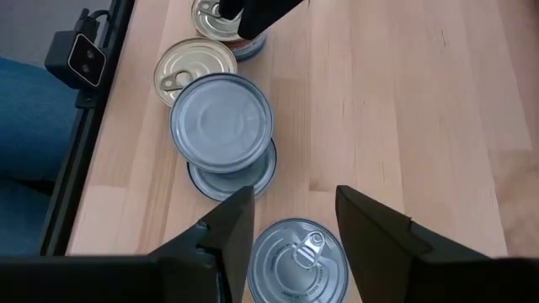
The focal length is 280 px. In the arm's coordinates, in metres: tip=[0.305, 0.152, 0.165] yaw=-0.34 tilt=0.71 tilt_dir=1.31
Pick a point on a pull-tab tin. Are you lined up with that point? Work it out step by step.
Pull-tab tin: pixel (296, 257)
Where the gripper would land if lowered straight down: (289, 225)
Gap right in the picture ≈ 0.006 m
Gap up in the picture ≈ -0.026 m
Picture right, in the arm's axes = (cos(yaw), sin(yaw)) = (cos(-0.34), sin(-0.34)) = (0.943, -0.333)
Picture up, in the arm's axes = (-sin(yaw), cos(yaw)) = (0.333, 0.943)
Move = gap right * picture right + gap up * picture up = 0.006 * (0.943, -0.333) + (-0.026) * (0.333, 0.943) = (-0.003, -0.027) m
Target = tip + move = (0.305, 0.152) + (-0.003, -0.027) = (0.302, 0.125) m
Length of the move = sqrt((-0.003)^2 + (-0.027)^2) = 0.027 m
Lined up (within 0.02 m)? 0.027 >= 0.02, so no
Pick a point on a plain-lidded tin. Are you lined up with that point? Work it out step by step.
Plain-lidded tin: pixel (222, 120)
Where the gripper would land if lowered straight down: (289, 225)
Gap right in the picture ≈ -0.054 m
Gap up in the picture ≈ 0.082 m
Picture right, in the arm's axes = (cos(yaw), sin(yaw)) = (cos(-0.34), sin(-0.34)) = (0.943, -0.333)
Picture up, in the arm's axes = (-sin(yaw), cos(yaw)) = (0.333, 0.943)
Move = gap right * picture right + gap up * picture up = -0.054 * (0.943, -0.333) + 0.082 * (0.333, 0.943) = (-0.024, 0.095) m
Target = tip + move = (0.305, 0.152) + (-0.024, 0.095) = (0.281, 0.247) m
Length of the move = sqrt((-0.024)^2 + 0.095^2) = 0.098 m
Lined up (within 0.02 m)? 0.098 >= 0.02, so no
